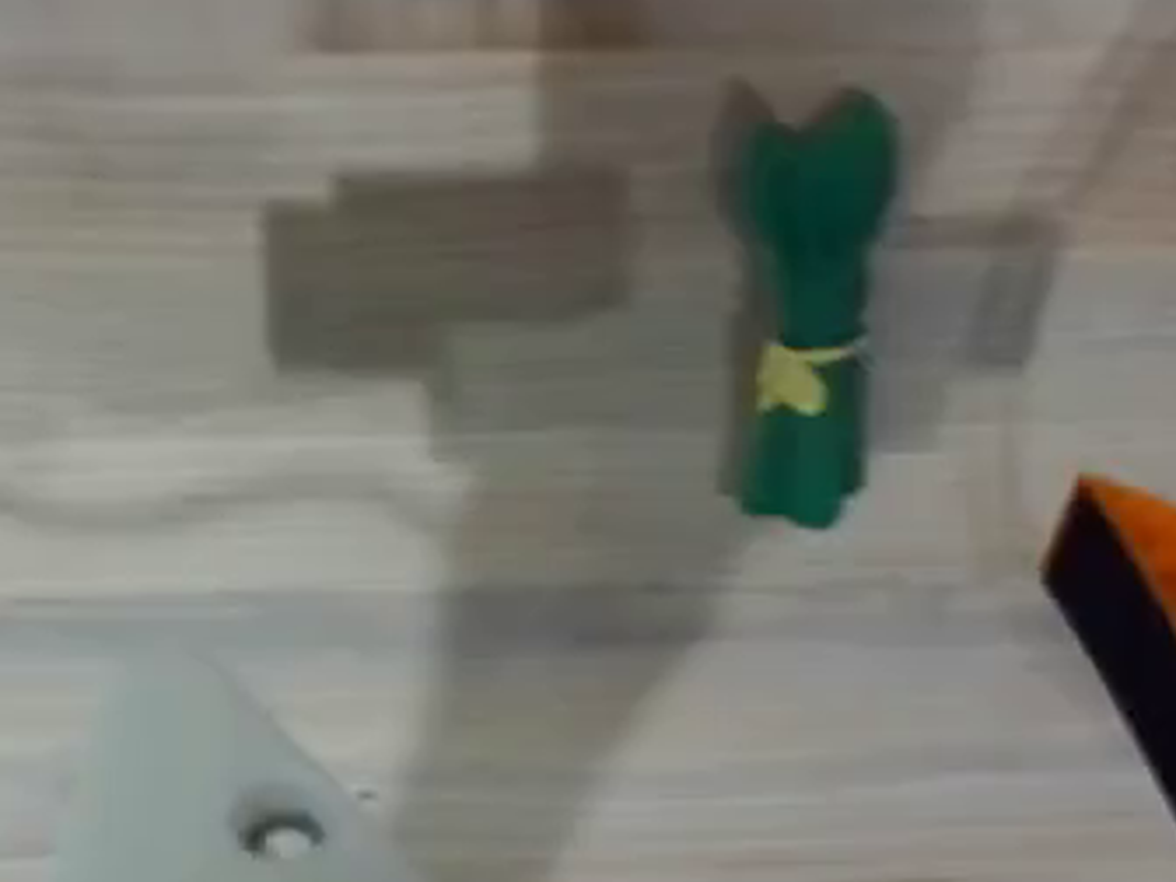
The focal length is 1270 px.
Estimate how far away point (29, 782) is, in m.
0.352
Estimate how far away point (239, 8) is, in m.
0.283
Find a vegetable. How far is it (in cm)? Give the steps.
Position in the image: (806, 313)
Endpoints: (817, 120), (817, 526)
Size in pixels = 526 - 120 = 406 px
Real size ~ 9.2 cm
Distance = focal length * real size / size in pixels = 1270 * 9.2 / 406 = 28.8 cm
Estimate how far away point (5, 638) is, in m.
0.336
